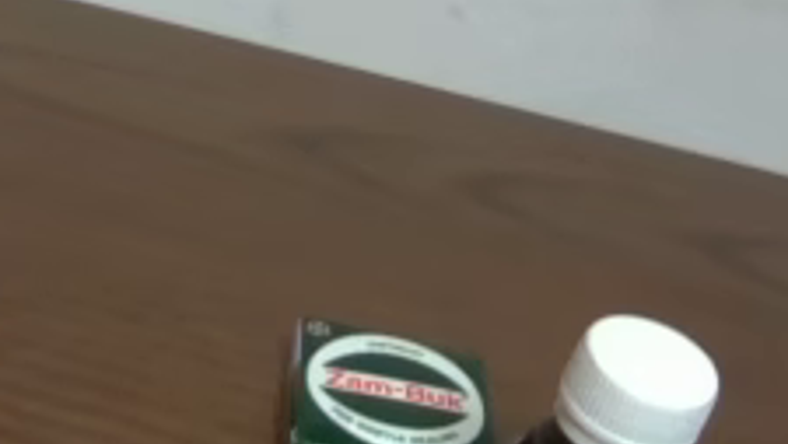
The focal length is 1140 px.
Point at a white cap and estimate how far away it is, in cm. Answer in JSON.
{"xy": [635, 407], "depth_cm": 23.0}
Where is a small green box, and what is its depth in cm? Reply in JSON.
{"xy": [394, 431], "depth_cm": 33.5}
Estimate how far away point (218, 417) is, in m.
0.36
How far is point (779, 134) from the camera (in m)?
0.60
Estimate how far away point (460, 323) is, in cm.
43.5
